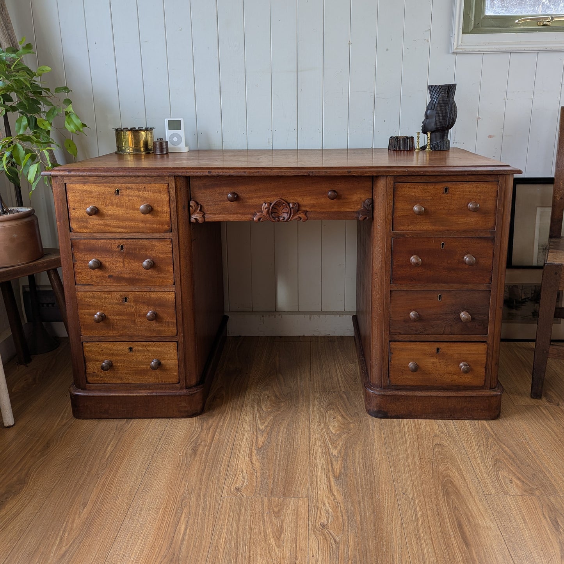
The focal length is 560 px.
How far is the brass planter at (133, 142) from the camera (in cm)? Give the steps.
Edges: (115, 140), (154, 140)
Actual size ~ 15.5 cm
Size in the image = 154 - 115 = 39 px
Distance = focal length * actual size / size in the image = 560 * 15.5 / 39 = 222.6 cm
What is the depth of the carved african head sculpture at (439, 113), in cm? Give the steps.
Edges: (445, 84), (434, 150)
Actual size ~ 25.9 cm
Size in the image = sqrt((445 - 434)**2 + (150 - 84)**2) = 67 px
Distance = focal length * actual size / size in the image = 560 * 25.9 / 67 = 216.5 cm
